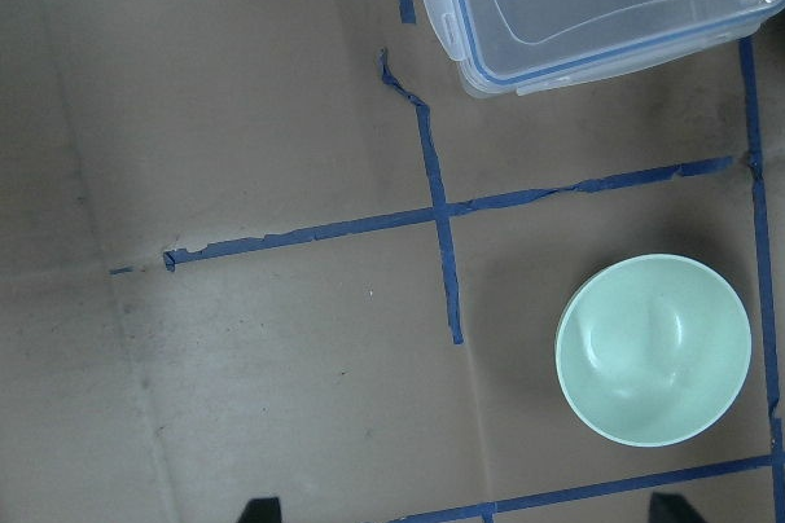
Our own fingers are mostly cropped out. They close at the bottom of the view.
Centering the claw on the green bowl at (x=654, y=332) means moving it 0.168 m to the right and 0.000 m up.
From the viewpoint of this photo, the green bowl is 0.457 m away.
